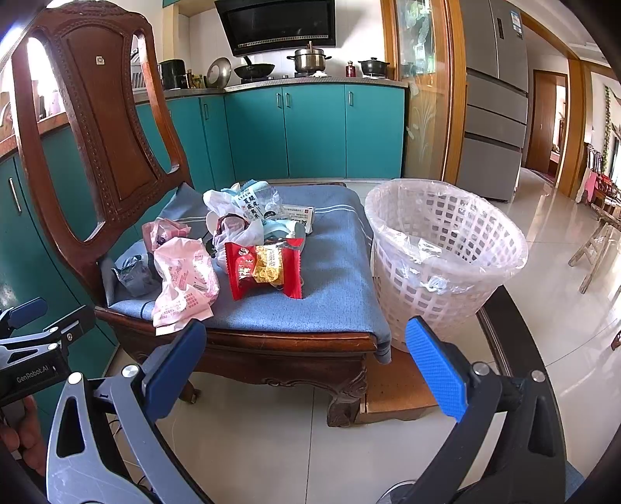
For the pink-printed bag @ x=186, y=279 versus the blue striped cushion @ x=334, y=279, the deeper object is the blue striped cushion.
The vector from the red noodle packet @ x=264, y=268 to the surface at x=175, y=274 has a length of 4.1 inches.
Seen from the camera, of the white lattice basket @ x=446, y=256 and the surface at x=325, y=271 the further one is the surface at x=325, y=271.
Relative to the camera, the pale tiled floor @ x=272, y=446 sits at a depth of 17.0 inches.
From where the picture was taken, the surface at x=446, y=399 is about 2.4 inches away.
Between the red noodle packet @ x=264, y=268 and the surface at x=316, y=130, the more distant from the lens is the surface at x=316, y=130.
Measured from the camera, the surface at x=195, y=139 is 43.6 inches away.
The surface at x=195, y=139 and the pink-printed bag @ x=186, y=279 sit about 46.6 inches from each other.
